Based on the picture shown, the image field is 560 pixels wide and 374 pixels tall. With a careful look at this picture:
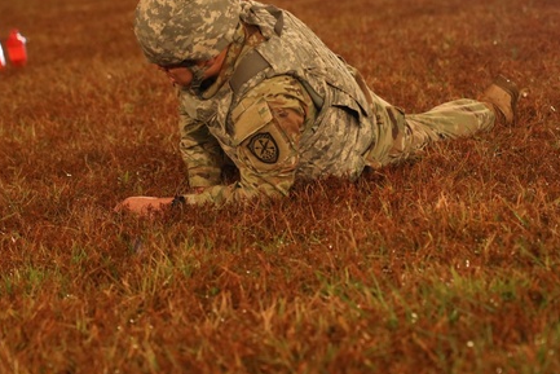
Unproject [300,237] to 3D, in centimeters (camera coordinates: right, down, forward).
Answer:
(7, 18, 398)

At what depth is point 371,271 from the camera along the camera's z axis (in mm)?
3495

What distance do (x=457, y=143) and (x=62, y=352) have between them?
255 cm

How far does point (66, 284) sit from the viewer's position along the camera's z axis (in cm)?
375

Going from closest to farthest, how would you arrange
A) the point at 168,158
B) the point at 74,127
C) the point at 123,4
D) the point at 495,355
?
the point at 495,355
the point at 168,158
the point at 74,127
the point at 123,4

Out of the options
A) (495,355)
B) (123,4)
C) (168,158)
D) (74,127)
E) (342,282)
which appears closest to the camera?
(495,355)

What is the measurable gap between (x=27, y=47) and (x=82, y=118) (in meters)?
4.83

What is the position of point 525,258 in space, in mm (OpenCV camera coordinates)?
(759, 219, 3502)

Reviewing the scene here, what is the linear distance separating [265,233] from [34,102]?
13.6 feet

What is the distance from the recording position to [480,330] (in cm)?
300

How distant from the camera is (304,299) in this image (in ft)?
11.0

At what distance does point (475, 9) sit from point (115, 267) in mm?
6897

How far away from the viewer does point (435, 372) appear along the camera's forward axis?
280 cm

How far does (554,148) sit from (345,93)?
103cm

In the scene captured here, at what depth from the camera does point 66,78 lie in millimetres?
8829

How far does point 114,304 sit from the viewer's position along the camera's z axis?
349 cm

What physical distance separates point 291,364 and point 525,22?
652 cm

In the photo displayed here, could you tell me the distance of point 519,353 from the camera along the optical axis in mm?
2819

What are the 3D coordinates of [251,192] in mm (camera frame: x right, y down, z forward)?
(-107, 19, 4243)

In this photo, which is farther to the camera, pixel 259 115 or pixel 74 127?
pixel 74 127

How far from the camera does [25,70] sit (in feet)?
31.6

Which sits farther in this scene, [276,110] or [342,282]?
[276,110]

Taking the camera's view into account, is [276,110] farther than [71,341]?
Yes
